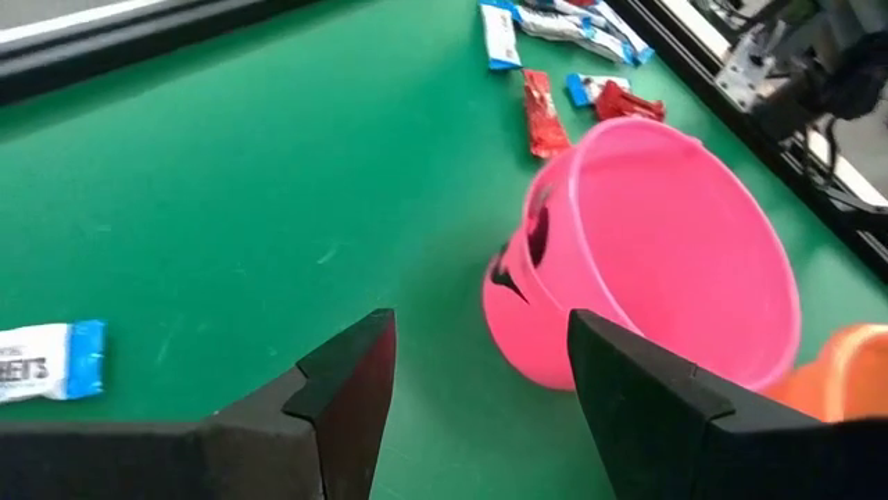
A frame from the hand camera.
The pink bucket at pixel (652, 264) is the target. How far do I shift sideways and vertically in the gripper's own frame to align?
Right 13.1 centimetres, then down 5.6 centimetres
